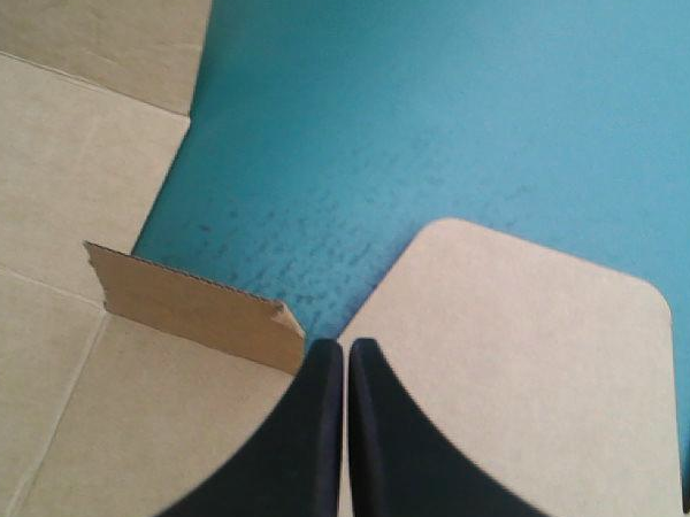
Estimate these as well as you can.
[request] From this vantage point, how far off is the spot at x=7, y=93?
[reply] 28.6 centimetres
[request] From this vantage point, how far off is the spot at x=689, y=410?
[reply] 27.9 centimetres
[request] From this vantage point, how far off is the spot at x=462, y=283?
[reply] 28.3 centimetres
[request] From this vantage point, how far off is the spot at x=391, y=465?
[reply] 7.5 centimetres
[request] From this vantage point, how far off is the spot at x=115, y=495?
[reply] 25.5 centimetres
